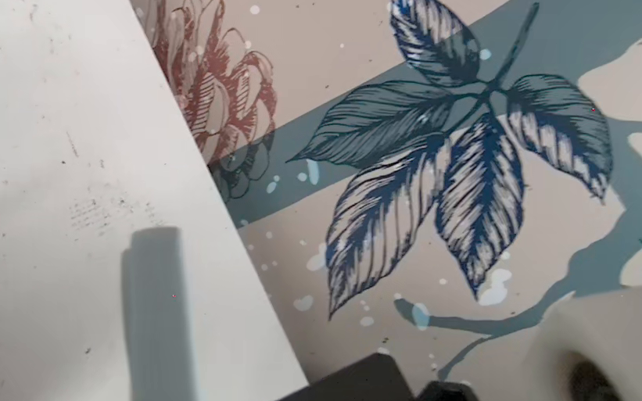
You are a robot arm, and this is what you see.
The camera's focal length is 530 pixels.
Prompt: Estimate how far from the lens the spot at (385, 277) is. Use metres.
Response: ~0.657 m

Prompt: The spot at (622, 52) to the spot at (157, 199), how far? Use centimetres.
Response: ~43.9 cm

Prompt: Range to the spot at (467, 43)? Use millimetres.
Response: ~580 mm

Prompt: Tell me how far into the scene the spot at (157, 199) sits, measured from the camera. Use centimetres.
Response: ~46.9 cm

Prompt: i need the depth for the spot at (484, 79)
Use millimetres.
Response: ~586 mm

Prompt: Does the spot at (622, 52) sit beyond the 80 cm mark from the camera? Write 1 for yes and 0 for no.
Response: 0

